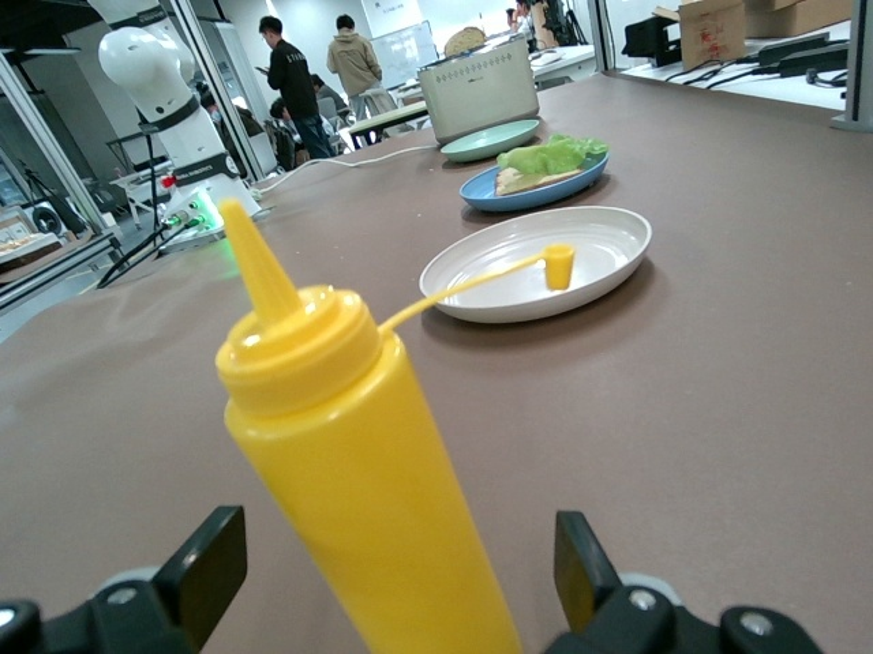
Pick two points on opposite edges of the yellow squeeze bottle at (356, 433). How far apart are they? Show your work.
Physical size ≈ 4.2 cm
Edge pixels: (255, 469), (428, 408)
Size in the image = sqrt((428 - 255)^2 + (469 - 408)^2) = 183 px
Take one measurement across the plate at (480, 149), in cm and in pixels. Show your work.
Physical size ≈ 17.5 cm
Edge pixels: (448, 156), (537, 126)
Size in the image = sqrt((537 - 448)^2 + (156 - 126)^2) = 94 px
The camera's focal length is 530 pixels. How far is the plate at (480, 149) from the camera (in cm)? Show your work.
Distance from the camera = focal length * physical size / size in the image = 530 * 17.5 / 94 = 98.7 cm
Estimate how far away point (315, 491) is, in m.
0.12
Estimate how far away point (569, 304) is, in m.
0.37
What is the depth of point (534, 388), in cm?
32.4
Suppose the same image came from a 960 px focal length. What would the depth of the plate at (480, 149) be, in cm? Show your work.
Distance from the camera = focal length * physical size / size in the image = 960 * 17.5 / 94 = 178.7 cm
